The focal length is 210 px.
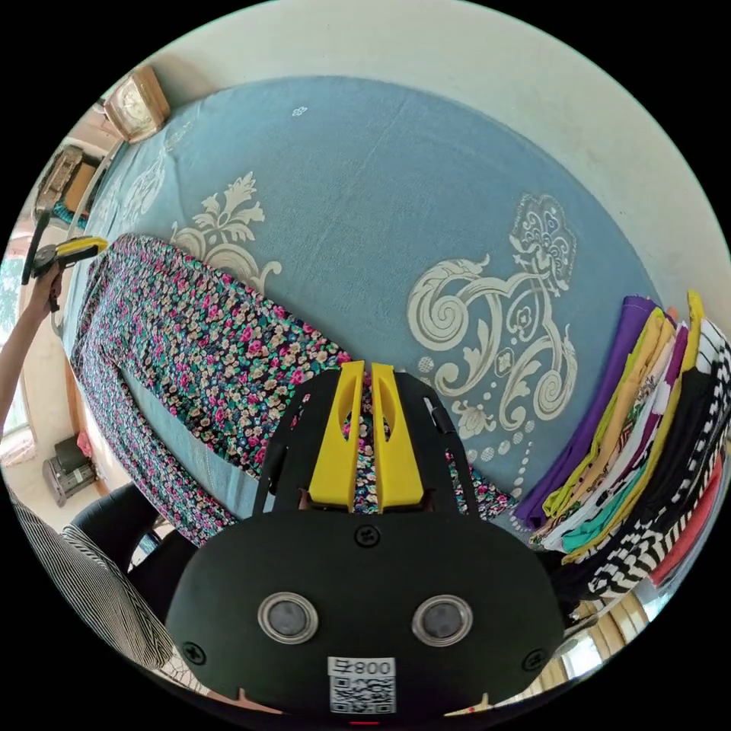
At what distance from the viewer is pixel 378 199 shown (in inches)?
6.56

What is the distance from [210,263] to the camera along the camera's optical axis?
0.190 meters

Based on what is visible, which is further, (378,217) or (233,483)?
(233,483)

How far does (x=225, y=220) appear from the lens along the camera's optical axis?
0.179 m

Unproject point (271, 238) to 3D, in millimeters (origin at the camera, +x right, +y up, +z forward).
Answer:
(-99, 137, 181)

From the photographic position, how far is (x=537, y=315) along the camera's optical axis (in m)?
0.175

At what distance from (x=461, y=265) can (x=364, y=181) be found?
127 millimetres

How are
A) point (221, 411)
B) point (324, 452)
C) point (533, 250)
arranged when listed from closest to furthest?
1. point (324, 452)
2. point (533, 250)
3. point (221, 411)

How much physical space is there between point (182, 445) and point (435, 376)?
35.7cm

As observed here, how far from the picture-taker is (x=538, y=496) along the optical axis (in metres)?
0.195

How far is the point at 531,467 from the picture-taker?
20.2 cm

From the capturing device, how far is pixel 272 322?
0.642ft

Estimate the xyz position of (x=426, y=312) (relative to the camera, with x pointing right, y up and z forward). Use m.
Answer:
(0.052, 0.054, 0.184)

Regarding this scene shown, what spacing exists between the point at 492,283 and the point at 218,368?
0.300m

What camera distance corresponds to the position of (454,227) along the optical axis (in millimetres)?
166

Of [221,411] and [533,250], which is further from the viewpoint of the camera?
[221,411]

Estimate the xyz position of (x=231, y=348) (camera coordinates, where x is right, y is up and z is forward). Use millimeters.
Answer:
(-148, 27, 203)

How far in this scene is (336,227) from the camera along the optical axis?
17.5 cm

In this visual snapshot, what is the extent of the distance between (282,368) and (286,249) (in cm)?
11.8

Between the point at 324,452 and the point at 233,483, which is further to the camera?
the point at 233,483

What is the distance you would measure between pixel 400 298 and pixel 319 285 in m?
0.076

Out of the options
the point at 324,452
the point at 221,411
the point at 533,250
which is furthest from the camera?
the point at 221,411

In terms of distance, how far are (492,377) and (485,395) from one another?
1.9 cm
